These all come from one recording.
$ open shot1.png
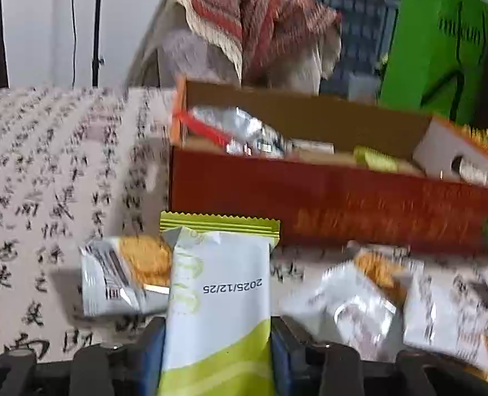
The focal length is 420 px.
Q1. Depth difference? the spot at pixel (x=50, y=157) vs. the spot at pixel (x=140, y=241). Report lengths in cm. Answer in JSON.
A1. {"result_cm": 14.0}

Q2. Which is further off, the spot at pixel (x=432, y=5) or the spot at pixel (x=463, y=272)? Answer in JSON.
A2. {"result": "spot at pixel (x=432, y=5)"}

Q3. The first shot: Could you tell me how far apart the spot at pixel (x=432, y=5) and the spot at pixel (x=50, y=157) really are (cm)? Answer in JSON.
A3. {"result_cm": 59.6}

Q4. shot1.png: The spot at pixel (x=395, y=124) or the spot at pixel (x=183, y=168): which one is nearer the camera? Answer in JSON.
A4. {"result": "spot at pixel (x=183, y=168)"}

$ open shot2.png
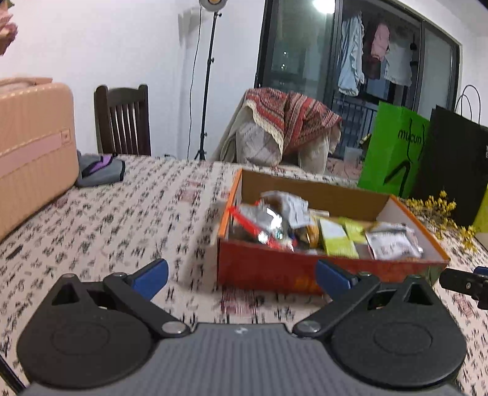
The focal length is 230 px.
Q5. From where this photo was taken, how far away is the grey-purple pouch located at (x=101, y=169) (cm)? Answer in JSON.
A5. {"result_cm": 48.6}

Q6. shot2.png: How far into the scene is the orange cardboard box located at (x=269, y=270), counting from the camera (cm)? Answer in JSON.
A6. {"result_cm": 23.7}

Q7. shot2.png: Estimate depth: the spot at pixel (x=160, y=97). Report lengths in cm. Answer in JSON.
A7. {"result_cm": 129.0}

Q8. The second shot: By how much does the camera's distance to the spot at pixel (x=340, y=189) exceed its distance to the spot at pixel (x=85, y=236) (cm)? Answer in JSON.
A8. {"result_cm": 13.9}

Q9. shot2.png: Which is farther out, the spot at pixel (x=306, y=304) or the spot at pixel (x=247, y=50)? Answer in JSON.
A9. {"result": "spot at pixel (x=247, y=50)"}

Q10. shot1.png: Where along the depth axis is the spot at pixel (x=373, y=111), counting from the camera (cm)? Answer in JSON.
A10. {"result_cm": 49.6}

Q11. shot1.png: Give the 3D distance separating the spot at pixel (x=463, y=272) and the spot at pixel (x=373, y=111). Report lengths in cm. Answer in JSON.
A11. {"result_cm": 25.3}

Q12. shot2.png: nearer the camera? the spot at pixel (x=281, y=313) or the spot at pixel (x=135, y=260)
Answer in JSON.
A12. {"result": "spot at pixel (x=281, y=313)"}

